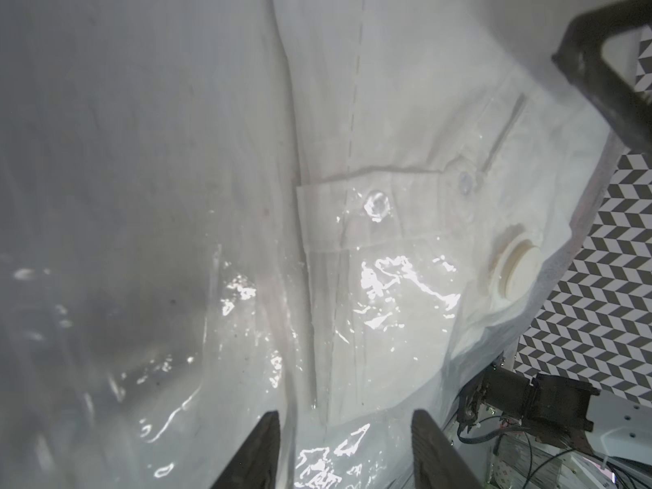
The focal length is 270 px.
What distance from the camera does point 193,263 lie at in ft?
0.304

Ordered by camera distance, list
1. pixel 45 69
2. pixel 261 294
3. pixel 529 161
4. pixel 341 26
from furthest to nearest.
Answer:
pixel 529 161, pixel 261 294, pixel 341 26, pixel 45 69

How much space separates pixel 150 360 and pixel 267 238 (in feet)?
0.184

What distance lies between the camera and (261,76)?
0.092 meters

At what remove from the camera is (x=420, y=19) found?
0.099 m

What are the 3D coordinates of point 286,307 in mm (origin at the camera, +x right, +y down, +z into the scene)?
(-18, 27, 124)

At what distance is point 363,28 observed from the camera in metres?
0.093

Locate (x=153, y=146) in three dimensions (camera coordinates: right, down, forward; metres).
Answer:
(-0.049, -0.026, 0.077)

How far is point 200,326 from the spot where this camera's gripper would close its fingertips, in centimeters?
4.9

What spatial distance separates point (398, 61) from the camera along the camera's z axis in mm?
100

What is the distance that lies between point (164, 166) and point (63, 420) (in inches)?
2.97

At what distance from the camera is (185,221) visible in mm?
87

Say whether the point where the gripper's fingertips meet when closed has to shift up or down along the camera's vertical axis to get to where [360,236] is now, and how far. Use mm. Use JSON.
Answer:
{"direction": "up", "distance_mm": 55}

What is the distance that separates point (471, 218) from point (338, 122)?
89 mm

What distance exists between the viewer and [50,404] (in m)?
0.073

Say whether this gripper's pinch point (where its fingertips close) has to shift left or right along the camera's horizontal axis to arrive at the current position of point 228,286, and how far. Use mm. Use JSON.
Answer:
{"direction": "left", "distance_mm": 34}

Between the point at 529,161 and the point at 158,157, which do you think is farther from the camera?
the point at 529,161

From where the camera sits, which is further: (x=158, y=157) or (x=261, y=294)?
(x=261, y=294)

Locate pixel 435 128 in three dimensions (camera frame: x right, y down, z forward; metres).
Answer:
(0.044, -0.044, 0.115)

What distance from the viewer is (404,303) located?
144 mm

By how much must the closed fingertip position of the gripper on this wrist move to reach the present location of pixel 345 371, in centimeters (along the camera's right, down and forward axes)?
(1.4, 1.3, 5.6)

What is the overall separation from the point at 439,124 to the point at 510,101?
2.08 inches

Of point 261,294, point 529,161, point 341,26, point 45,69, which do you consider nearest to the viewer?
point 45,69

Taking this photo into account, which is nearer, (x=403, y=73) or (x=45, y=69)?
(x=45, y=69)

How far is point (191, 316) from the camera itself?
96mm

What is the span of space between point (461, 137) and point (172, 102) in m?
0.114
